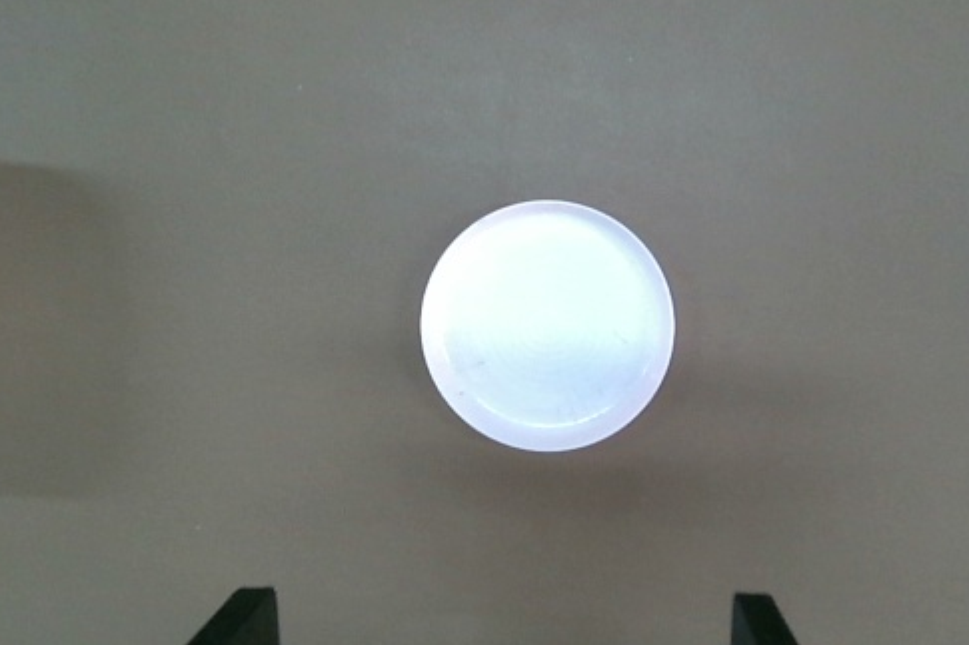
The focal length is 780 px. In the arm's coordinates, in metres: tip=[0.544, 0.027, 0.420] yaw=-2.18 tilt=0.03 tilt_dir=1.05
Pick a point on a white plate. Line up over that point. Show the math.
White plate: at (546, 318)
Where the gripper would land: (557, 345)
Error right in the picture ≈ -0.009 m
Error up in the picture ≈ 0.020 m
Picture right, in the arm's axes = (cos(yaw), sin(yaw)) = (cos(-2.18), sin(-2.18)) = (-0.572, -0.820)
Picture up, in the arm's axes = (-sin(yaw), cos(yaw)) = (0.820, -0.572)
Move = error right × picture right + error up × picture up = -0.009 × (-0.572, -0.820) + 0.020 × (0.820, -0.572) = (0.022, -0.004) m
Goal = tip + move = (0.544, 0.027) + (0.022, -0.004) = (0.566, 0.023) m
Distance to move = √(0.022² + (-0.004)²) = 0.022 m
Lined up to begin with (within 0.02 m)? 0.022 ≥ 0.02, so no
